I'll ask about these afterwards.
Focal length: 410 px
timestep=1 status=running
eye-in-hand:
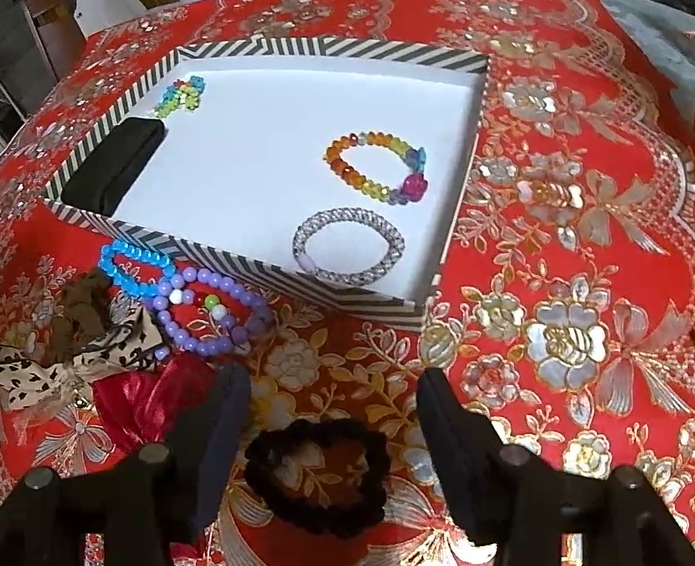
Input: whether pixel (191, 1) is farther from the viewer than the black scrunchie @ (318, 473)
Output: yes
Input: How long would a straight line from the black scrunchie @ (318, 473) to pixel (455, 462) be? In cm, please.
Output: 11.6 cm
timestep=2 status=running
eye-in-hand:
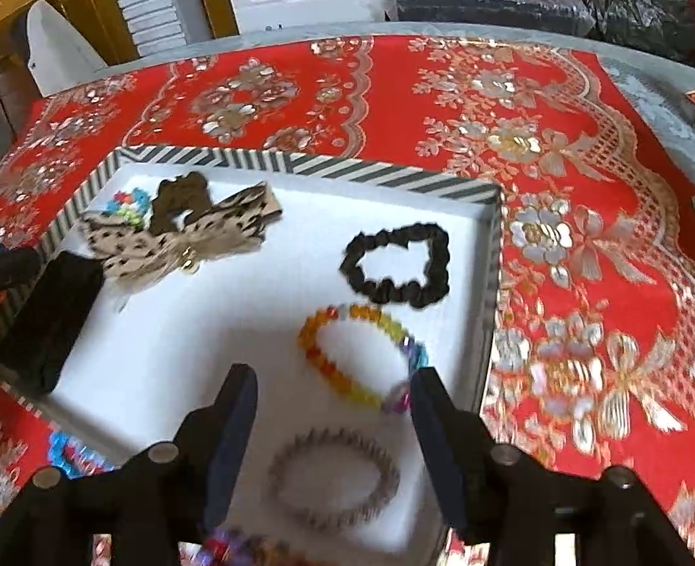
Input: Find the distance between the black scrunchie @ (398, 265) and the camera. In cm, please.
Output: 25.6 cm
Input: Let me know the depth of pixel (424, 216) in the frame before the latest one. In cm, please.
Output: 24.4 cm
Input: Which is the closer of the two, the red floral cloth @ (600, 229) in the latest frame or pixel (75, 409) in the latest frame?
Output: pixel (75, 409) in the latest frame
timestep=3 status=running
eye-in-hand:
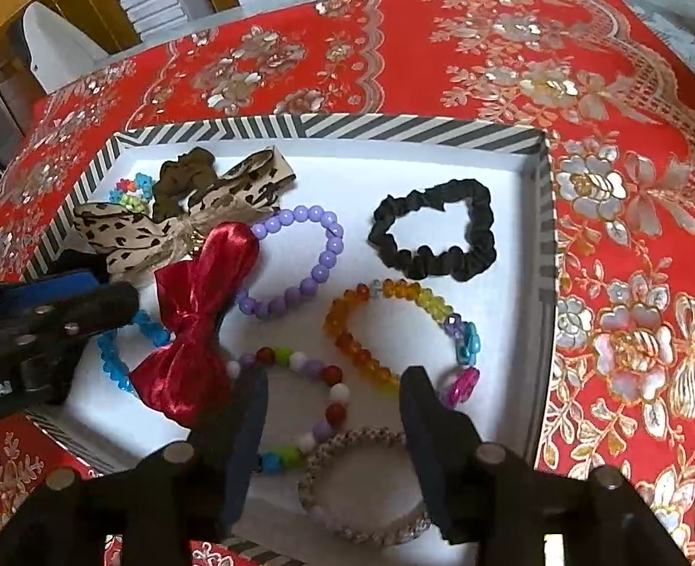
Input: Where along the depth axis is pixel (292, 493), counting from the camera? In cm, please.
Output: 16.6 cm
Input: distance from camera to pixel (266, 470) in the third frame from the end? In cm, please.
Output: 18.1 cm
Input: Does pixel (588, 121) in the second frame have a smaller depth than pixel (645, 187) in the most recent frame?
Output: no
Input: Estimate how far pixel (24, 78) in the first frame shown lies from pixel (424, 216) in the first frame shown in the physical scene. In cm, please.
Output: 293.9 cm
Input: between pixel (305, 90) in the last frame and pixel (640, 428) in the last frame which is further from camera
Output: pixel (305, 90) in the last frame
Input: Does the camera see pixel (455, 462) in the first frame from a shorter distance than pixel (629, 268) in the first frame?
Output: yes
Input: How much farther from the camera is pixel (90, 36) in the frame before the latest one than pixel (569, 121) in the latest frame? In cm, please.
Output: 62.4 cm
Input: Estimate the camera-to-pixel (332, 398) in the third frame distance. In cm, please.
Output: 18.2 cm
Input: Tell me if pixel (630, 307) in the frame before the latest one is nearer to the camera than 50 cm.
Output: yes
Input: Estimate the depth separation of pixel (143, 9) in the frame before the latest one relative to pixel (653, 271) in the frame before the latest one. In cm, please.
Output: 64.0 cm
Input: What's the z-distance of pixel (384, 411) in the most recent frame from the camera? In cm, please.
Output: 17.6 cm
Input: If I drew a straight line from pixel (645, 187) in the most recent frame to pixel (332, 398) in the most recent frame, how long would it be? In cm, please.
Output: 22.8 cm
